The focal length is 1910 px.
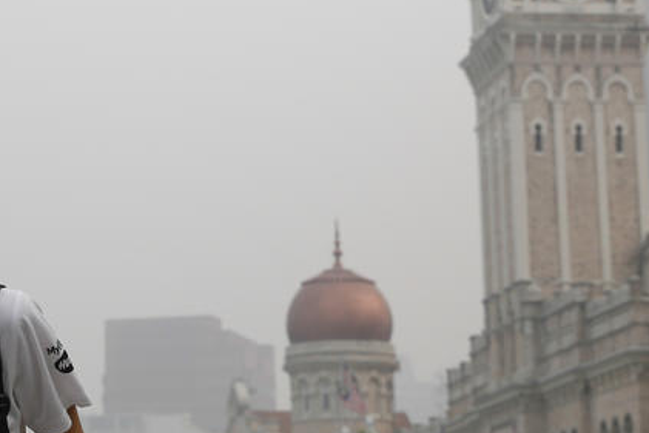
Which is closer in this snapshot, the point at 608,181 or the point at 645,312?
the point at 645,312

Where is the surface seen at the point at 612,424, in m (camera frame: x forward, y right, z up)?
(53.37, 7.91, -5.73)

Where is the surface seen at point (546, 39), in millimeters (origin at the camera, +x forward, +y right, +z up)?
(66706, 7661, 6140)

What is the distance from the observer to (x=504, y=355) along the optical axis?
210 feet

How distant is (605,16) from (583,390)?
17.0 metres

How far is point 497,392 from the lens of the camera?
204 ft

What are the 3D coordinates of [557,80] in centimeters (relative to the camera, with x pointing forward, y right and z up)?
(6675, 803, 470)

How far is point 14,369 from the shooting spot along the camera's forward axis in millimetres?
3513

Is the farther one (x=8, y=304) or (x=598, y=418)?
(x=598, y=418)

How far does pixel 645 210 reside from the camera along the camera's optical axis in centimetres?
6627

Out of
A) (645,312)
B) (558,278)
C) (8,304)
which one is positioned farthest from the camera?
(558,278)

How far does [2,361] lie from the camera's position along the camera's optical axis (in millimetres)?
3504

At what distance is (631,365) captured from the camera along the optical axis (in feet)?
170

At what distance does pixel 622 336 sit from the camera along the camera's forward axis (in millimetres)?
53004

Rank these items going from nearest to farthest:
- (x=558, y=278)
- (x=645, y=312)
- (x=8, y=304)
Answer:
(x=8, y=304)
(x=645, y=312)
(x=558, y=278)

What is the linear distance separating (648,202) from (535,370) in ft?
33.6

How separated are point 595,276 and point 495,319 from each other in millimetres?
3688

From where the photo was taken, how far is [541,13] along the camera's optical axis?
66.7m

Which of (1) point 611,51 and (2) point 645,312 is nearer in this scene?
(2) point 645,312

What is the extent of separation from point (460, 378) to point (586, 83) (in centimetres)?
1199

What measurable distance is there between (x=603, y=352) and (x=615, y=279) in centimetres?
1122

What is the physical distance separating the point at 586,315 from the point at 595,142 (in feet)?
38.9

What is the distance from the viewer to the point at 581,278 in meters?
65.5
